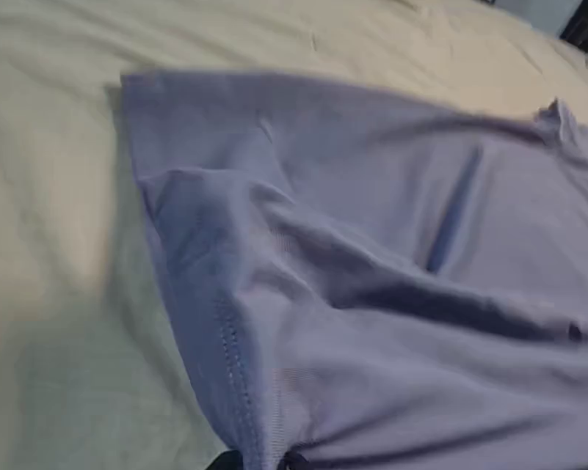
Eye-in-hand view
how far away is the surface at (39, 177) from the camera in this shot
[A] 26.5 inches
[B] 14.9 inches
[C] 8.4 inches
[C]
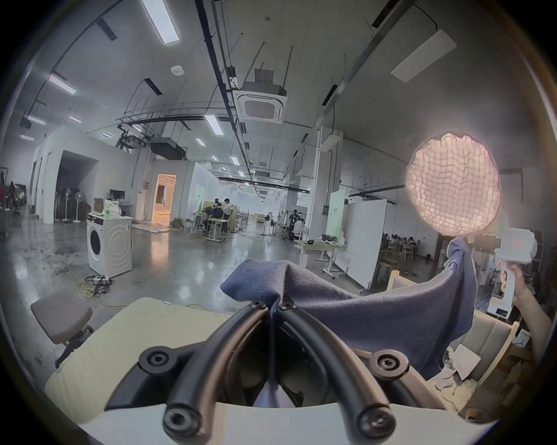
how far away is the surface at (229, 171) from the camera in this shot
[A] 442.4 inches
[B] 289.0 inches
[B]
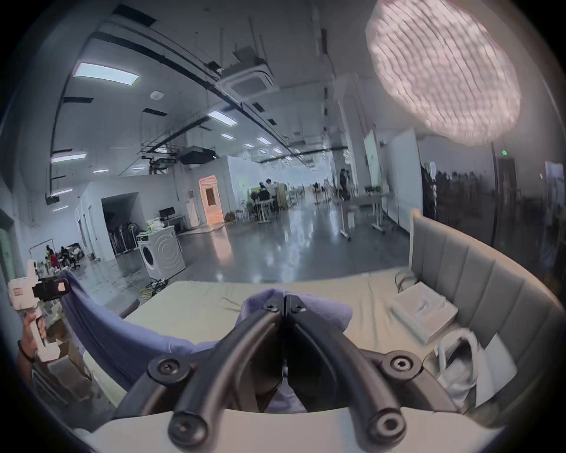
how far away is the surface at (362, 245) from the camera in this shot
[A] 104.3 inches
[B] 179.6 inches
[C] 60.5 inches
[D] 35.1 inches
[A]
